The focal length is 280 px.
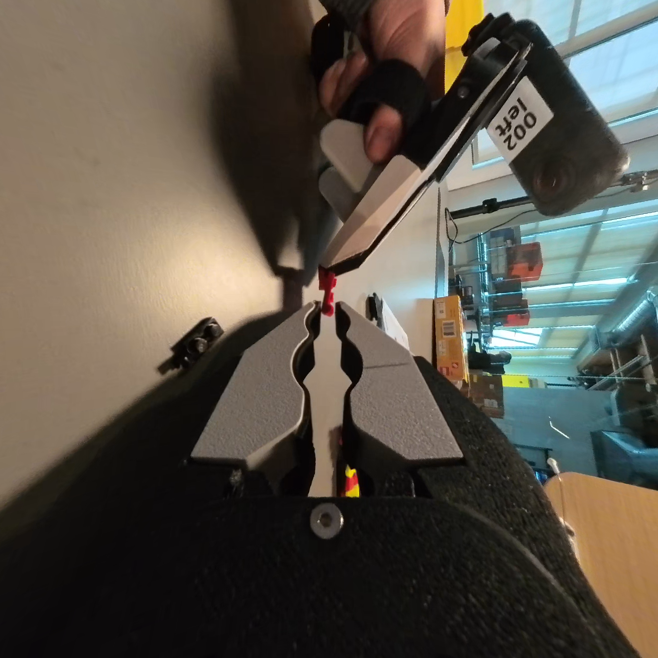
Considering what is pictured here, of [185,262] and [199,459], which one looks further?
[185,262]

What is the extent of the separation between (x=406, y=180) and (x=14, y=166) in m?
0.134

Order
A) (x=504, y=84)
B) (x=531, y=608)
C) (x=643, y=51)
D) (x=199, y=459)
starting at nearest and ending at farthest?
1. (x=531, y=608)
2. (x=199, y=459)
3. (x=504, y=84)
4. (x=643, y=51)

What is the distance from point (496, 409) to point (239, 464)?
4.326 meters

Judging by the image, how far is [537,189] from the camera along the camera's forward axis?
18.2 cm

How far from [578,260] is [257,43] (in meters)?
5.668

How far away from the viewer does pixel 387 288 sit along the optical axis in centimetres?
29.8

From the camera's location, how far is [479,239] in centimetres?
377.4

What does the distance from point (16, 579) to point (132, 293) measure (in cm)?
7.1

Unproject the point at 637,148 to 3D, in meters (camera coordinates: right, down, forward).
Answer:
(2.809, -1.642, 2.513)

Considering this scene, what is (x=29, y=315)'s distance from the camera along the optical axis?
0.065m

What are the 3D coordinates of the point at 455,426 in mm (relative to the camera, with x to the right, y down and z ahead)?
(33, 25, 72)

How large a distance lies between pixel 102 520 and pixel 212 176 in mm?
120

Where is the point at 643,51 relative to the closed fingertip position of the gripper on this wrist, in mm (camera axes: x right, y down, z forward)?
(2385, -2093, 1941)

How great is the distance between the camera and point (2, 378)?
0.061 metres

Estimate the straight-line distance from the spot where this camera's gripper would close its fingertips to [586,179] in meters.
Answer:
0.165

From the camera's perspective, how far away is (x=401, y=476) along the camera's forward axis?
6.0 centimetres

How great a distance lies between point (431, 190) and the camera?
1.871ft

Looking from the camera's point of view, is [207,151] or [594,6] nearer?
[207,151]

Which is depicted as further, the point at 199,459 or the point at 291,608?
the point at 199,459

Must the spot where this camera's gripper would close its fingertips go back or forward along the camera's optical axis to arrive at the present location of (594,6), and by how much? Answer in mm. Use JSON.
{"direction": "forward", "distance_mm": 1775}

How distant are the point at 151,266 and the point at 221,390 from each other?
4.7 cm

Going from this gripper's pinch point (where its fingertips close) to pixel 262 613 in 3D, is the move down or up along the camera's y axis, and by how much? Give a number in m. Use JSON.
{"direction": "down", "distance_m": 0.055}

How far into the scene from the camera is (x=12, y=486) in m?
0.062

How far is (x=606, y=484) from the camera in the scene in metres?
0.378

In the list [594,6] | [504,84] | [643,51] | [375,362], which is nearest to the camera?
[375,362]

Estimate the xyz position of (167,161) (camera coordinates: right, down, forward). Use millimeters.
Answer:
(-56, -58, 96)
